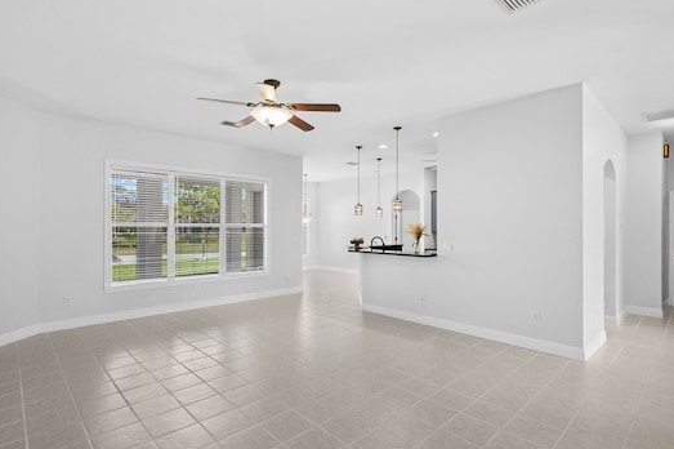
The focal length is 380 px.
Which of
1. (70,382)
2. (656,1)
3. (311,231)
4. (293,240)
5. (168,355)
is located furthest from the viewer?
(311,231)

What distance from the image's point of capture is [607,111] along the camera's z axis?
15.9 ft

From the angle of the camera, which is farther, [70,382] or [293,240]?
[293,240]

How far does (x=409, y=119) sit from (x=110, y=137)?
4315mm

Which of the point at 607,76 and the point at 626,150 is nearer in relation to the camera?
the point at 607,76

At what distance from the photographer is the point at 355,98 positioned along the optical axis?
4400 mm

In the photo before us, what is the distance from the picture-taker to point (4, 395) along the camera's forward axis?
3.05 metres

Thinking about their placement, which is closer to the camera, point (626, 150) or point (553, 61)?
point (553, 61)

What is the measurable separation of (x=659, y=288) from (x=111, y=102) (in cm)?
810

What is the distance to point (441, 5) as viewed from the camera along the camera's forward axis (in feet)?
8.48

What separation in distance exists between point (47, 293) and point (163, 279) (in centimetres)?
154

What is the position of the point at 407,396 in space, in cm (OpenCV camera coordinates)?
(57, 141, 307)

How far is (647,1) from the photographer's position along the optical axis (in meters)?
2.56

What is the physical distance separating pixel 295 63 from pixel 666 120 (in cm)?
521

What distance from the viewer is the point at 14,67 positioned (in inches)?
140

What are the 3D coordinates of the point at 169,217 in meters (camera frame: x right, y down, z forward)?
(-2.73, -0.11, 6.09)

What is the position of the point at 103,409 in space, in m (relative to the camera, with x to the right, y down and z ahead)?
(-1.78, 1.41, 2.82)

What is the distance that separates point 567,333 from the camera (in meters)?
4.02

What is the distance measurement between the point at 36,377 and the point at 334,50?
3.98 m

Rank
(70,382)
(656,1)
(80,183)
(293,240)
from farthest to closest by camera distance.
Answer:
1. (293,240)
2. (80,183)
3. (70,382)
4. (656,1)

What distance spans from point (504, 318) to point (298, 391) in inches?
106

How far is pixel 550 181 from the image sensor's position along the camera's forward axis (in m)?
4.16

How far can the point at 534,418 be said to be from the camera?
8.97 ft
